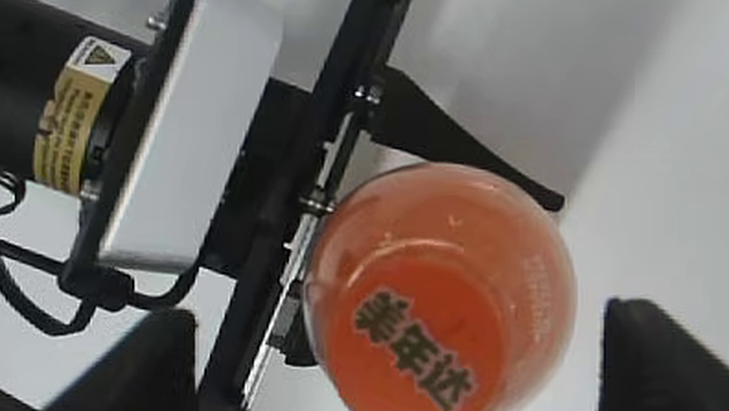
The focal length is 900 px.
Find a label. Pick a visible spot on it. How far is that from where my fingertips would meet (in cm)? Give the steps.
Where the fingertips would meet: pixel (400, 373), depth ≈ 12.1 cm
Label: pixel (96, 61), depth ≈ 27.6 cm
Ahead = object depth − fingertip depth = 27.6 − 12.1 = 15.5 cm
Right of the fingertips ≈ -9.4 cm
Down from the fingertips ≈ -6.2 cm
Distance = √(ahead² + right² + down²) = √(15.5² + (-9.4)² + (-6.2)²) = 19.2 cm
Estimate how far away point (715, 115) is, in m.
0.36
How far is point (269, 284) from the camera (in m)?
0.29
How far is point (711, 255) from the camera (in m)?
0.37
